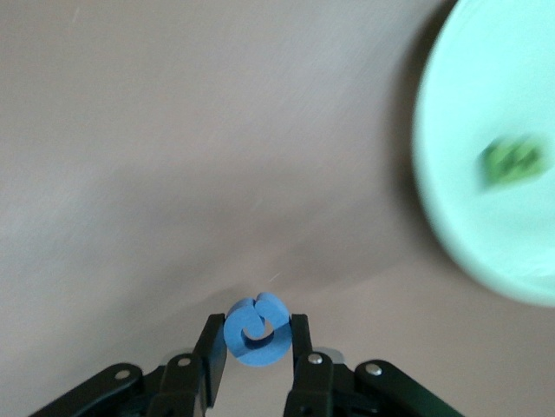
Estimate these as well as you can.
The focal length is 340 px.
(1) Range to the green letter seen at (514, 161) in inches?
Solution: 7.3 inches
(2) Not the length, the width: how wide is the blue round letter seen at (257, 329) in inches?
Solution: 1.2 inches
